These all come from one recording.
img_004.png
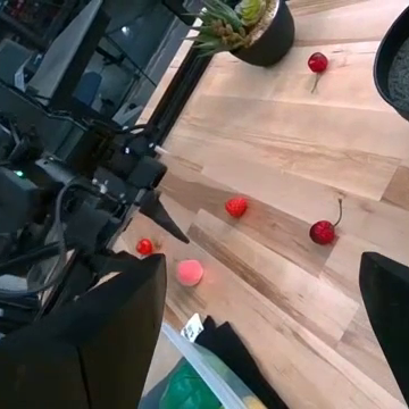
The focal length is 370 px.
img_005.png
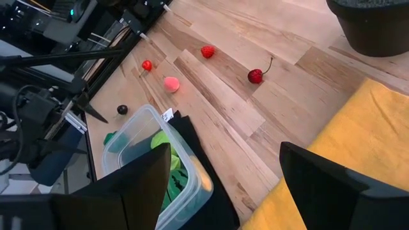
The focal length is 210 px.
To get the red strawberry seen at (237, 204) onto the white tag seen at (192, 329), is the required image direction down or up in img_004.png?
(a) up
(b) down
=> (b)
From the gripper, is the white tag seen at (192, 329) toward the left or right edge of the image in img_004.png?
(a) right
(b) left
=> (b)
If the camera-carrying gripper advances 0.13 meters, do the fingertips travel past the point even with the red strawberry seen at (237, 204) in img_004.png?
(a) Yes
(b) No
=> (b)
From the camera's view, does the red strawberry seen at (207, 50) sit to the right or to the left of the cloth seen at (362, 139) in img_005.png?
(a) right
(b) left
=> (b)
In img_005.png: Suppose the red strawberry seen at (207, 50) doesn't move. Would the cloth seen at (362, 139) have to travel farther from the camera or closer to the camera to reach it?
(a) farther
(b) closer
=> (a)
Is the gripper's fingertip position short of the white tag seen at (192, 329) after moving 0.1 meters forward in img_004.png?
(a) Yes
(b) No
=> (a)
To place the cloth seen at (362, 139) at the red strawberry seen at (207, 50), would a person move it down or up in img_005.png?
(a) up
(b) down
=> (a)
